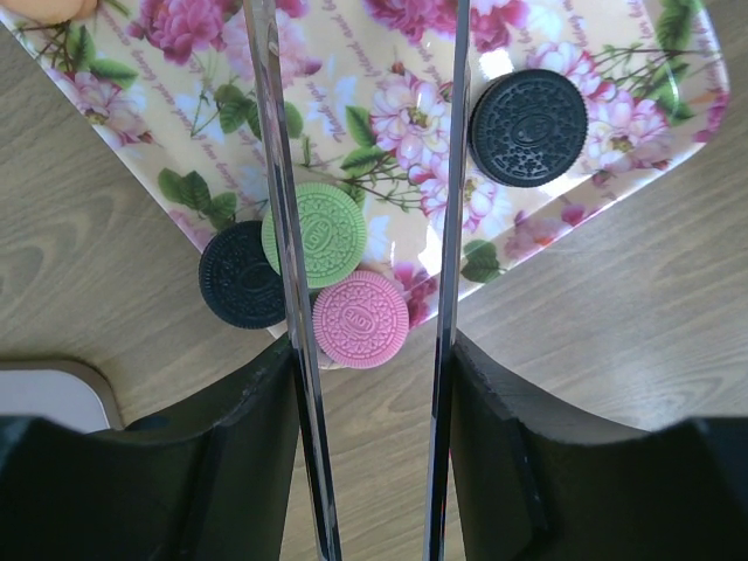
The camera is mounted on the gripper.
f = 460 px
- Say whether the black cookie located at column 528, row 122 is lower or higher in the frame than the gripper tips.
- Higher
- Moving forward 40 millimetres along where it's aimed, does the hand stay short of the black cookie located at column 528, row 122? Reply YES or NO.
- YES
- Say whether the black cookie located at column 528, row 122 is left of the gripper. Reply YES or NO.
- NO
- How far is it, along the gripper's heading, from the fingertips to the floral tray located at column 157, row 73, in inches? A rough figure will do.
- ~4 inches
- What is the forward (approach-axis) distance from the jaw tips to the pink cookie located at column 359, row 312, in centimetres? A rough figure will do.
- ~4 centimetres
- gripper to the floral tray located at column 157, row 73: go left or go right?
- Left
